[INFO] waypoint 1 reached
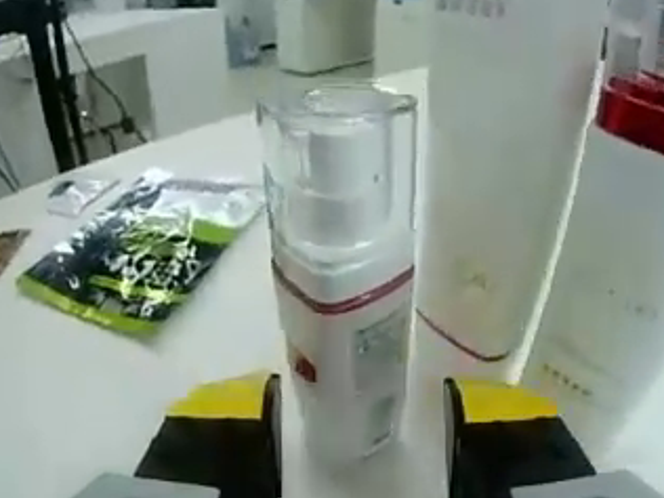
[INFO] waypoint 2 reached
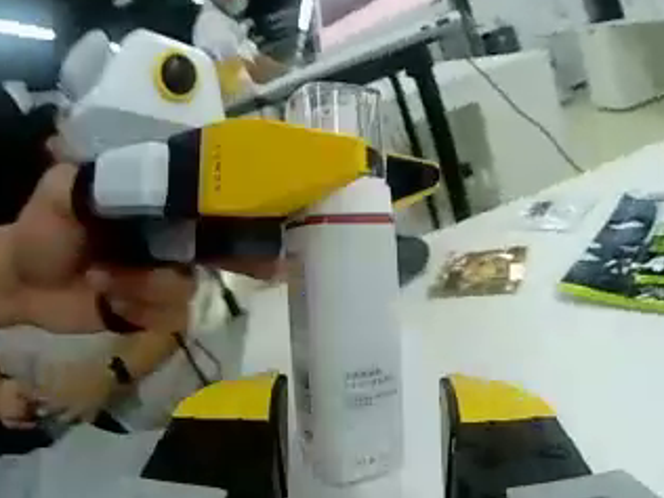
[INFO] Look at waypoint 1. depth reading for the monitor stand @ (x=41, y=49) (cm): 51
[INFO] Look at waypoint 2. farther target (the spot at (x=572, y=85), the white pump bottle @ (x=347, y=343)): spot at (x=572, y=85)
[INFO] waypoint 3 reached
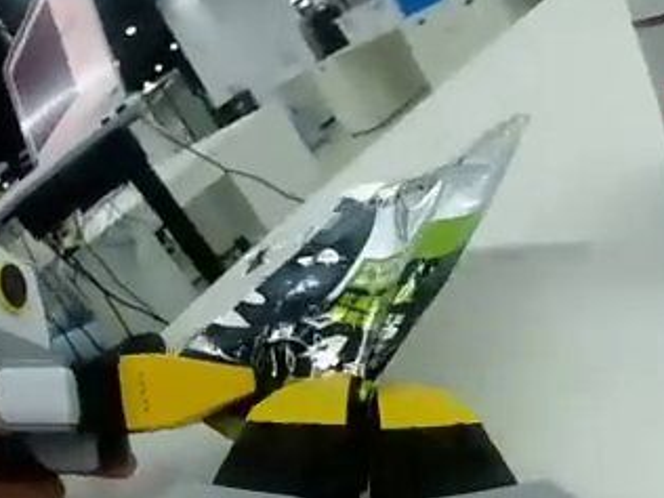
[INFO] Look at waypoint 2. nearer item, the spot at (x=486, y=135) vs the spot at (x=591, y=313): spot at (x=591, y=313)
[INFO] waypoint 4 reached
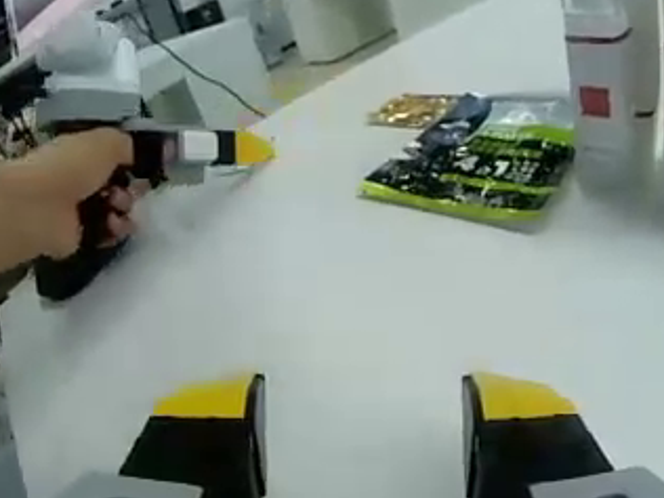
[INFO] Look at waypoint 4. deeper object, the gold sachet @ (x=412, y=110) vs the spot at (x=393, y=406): gold sachet @ (x=412, y=110)
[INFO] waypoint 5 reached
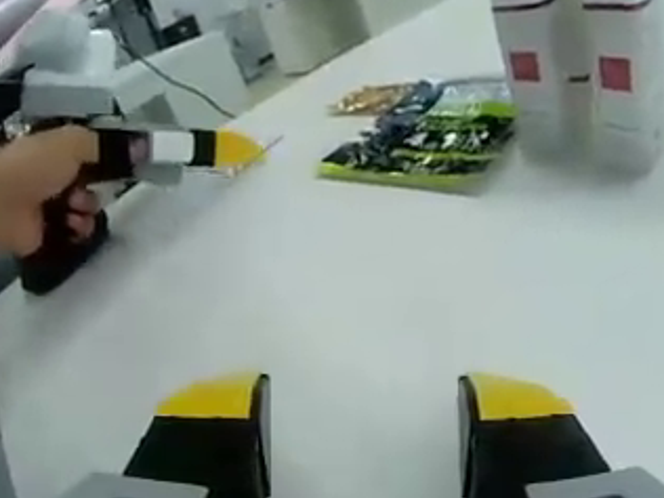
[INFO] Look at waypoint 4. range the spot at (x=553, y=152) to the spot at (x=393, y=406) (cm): 17
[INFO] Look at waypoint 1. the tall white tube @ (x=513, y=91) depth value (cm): 9
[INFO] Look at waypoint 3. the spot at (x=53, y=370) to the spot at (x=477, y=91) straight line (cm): 45
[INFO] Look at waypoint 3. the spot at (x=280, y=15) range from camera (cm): 421
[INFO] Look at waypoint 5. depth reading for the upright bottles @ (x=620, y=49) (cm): 14
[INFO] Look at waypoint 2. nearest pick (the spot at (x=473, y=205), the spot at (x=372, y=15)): spot at (x=372, y=15)
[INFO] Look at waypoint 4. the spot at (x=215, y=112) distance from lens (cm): 184
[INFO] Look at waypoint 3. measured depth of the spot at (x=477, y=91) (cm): 44
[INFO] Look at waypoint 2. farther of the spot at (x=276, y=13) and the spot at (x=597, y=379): spot at (x=276, y=13)
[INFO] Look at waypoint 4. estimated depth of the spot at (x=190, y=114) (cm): 182
